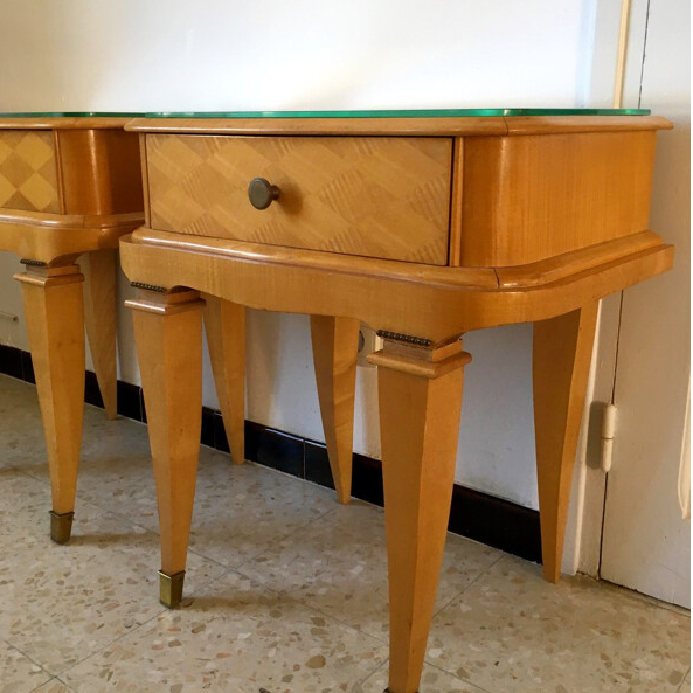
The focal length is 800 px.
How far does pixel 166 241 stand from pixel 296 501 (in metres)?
0.67

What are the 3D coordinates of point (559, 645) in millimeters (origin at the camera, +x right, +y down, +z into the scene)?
(295, 415, 1128)

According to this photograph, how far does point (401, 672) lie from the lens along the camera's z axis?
0.95 metres

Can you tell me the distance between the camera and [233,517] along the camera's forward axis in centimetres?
149

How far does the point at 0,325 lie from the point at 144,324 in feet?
4.41

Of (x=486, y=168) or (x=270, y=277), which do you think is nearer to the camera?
(x=486, y=168)

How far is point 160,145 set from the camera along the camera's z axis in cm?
106

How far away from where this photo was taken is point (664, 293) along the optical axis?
1.16m

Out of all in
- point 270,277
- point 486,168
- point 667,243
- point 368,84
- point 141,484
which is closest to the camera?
point 486,168

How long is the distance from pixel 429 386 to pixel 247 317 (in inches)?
35.7

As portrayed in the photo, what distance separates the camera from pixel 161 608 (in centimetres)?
121

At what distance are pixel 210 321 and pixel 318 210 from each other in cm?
79

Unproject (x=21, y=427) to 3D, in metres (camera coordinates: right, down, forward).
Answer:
(-0.77, 0.19, 1.91)

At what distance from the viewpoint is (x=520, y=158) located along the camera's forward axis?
2.57 ft

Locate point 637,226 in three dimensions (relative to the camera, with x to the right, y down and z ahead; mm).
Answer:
(384, -159, 1063)

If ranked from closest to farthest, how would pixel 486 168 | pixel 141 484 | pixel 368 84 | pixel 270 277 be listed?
pixel 486 168
pixel 270 277
pixel 368 84
pixel 141 484

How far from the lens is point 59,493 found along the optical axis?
1.38 m

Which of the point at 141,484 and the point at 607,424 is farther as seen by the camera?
the point at 141,484

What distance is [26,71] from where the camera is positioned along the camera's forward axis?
77.4 inches

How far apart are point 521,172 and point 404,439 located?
12.1 inches

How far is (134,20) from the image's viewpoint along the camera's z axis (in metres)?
1.69

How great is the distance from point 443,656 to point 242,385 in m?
0.75

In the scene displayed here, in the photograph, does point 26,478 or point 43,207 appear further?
point 26,478
